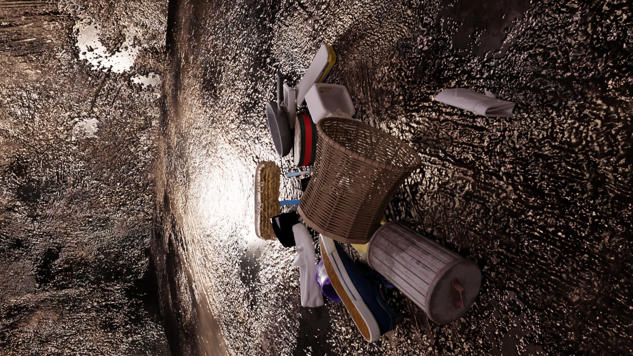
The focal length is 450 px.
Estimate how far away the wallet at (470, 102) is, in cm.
78.7
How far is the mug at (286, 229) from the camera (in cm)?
142.7
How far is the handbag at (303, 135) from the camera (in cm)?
134.0
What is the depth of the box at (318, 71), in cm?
128.4
